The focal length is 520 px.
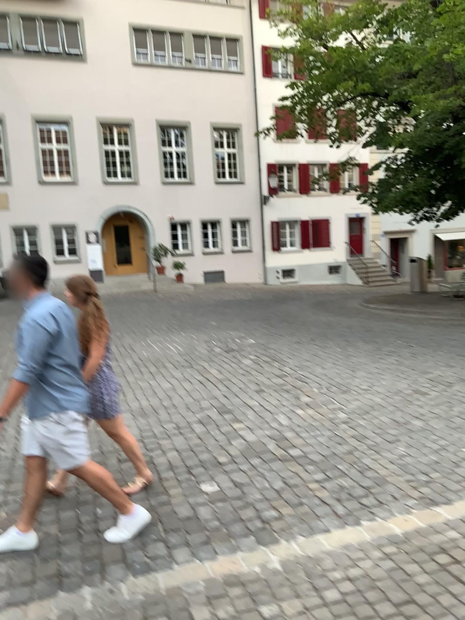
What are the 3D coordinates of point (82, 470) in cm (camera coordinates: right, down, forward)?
(-93, 99, 317)

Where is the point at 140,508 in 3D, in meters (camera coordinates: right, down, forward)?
(-0.63, 1.35, 3.49)

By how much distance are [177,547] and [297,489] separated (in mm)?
1048

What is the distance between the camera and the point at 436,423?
4918mm

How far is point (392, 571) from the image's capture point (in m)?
2.84

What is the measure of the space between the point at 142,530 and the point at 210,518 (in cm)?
45

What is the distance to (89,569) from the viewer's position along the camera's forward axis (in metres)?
2.95

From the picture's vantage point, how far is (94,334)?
3576mm

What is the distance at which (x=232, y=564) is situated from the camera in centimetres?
295

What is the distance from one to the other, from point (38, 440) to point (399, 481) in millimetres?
2562

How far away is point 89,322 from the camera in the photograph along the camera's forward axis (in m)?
3.58

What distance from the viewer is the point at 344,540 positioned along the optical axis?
315 cm

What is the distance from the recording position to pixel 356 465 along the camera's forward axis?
4133 mm

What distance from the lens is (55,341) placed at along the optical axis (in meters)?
2.88

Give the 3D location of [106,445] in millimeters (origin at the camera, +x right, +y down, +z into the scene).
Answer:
(-1135, 1229, 4625)
